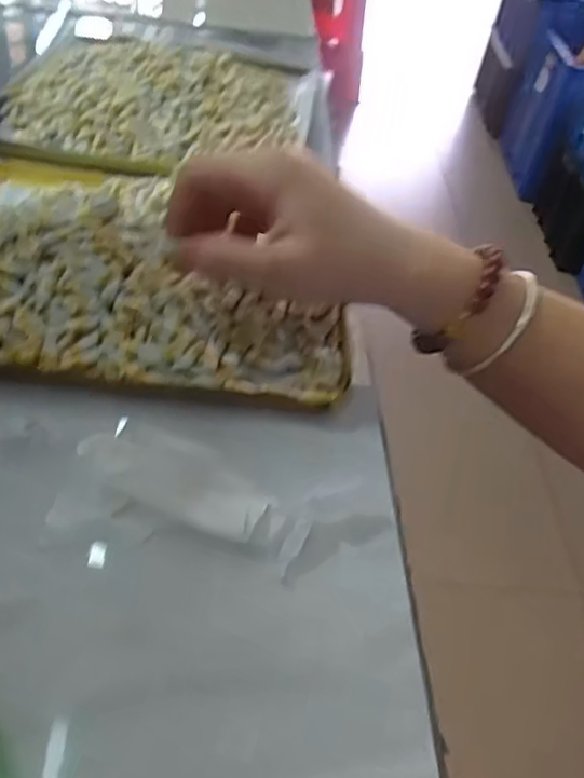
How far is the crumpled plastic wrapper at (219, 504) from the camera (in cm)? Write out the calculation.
Edge pixels: (72, 466), (381, 533)
Real span ≈ 13.3 cm
Span in the image = √((381 - 72)² + (533 - 466)²) = 316 px
Focal length ≈ 690 px
Distance from the camera = focal length · real span / span in the image = 690 · 13.3 / 316 = 29.0 cm
